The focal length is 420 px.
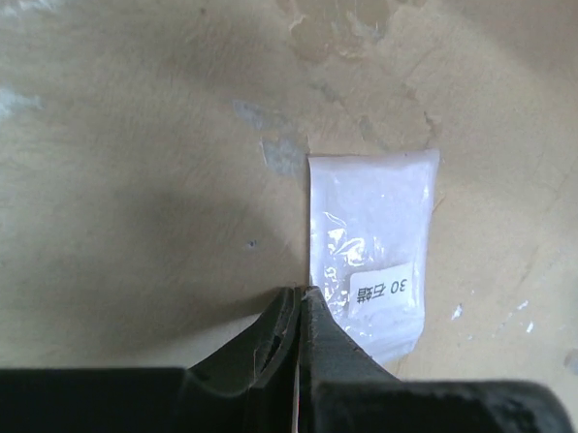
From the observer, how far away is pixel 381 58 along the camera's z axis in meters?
0.14

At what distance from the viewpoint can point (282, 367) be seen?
81 mm

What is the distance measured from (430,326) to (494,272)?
44 millimetres

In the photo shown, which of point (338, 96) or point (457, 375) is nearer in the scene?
point (338, 96)

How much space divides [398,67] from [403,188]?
4.5cm

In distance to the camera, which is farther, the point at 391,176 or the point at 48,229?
the point at 391,176

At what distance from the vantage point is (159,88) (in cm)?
11.5

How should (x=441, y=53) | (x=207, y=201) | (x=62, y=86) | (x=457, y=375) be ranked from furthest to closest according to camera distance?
(x=457, y=375) → (x=441, y=53) → (x=207, y=201) → (x=62, y=86)

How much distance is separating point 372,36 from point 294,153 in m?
0.05

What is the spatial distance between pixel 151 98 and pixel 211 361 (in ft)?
0.23

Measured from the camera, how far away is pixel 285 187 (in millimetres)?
139

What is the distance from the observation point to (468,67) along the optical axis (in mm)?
157

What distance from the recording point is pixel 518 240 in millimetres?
203

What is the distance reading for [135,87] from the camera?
11.3 cm

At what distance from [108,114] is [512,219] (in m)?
0.18

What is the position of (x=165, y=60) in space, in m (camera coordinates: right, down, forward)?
(-0.032, -0.041, 0.114)

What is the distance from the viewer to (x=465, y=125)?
0.539 feet

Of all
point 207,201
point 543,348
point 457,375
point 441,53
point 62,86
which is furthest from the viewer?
point 543,348

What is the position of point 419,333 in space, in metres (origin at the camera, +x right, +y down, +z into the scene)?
(0.060, 0.054, 0.187)

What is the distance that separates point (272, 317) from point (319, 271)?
1.88 inches

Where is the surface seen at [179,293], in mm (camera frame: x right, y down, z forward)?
(-34, 24, 135)

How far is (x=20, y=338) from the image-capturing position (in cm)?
11.9

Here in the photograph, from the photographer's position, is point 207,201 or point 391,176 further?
point 391,176
